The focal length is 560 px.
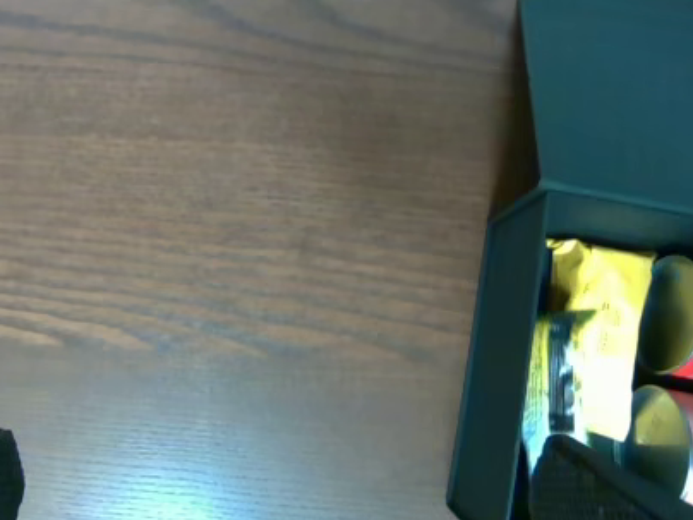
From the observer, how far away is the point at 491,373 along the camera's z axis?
0.328 m

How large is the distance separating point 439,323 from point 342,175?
11.5 cm

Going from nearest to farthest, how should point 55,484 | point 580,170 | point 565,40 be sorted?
point 580,170 → point 55,484 → point 565,40

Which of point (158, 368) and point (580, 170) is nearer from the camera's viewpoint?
point (580, 170)

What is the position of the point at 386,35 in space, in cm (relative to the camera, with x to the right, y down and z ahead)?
(2.7, -15.6, 39.4)

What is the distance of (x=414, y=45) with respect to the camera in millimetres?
394

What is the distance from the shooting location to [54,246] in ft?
1.148

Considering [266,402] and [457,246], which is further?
[457,246]

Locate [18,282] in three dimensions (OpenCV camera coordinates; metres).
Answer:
(-0.218, 0.015, 0.344)

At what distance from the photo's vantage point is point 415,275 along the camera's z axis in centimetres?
37.0

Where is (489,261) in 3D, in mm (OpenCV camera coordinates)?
(89, 1, 367)

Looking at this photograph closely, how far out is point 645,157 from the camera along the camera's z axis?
320 millimetres

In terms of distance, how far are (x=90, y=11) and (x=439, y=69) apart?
251 millimetres

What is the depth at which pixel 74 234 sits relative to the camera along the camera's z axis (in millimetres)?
353

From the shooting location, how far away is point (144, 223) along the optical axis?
0.358 m

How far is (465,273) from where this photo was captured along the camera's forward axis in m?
0.373

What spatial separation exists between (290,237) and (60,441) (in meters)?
0.197

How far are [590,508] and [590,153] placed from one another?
26.8 cm

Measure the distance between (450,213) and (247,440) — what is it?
19.6cm

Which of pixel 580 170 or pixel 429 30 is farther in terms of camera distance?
pixel 429 30

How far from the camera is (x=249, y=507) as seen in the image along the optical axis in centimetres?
33.8

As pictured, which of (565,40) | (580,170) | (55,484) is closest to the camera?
(580,170)

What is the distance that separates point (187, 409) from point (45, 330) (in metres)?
0.108
